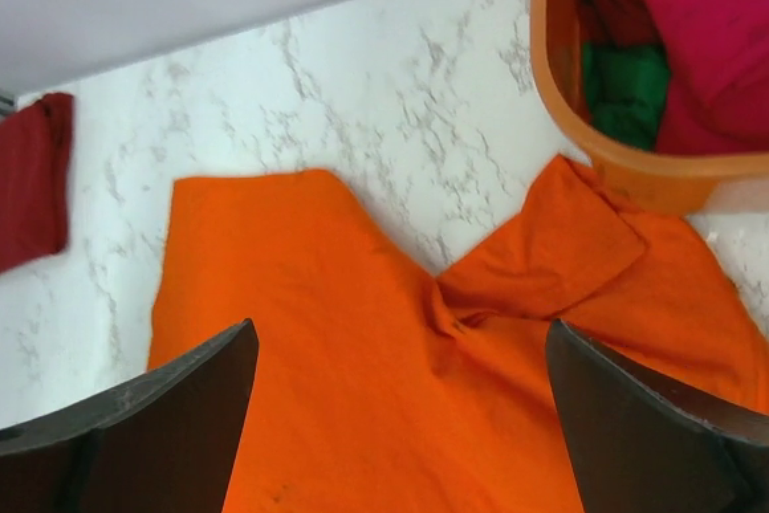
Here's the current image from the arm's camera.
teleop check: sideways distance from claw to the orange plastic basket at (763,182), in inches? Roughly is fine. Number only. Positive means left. -6
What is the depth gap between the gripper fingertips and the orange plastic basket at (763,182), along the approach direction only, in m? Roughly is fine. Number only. 0.10
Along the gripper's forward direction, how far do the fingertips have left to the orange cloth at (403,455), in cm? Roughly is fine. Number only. 8
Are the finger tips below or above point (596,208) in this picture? below
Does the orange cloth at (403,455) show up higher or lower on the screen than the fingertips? lower
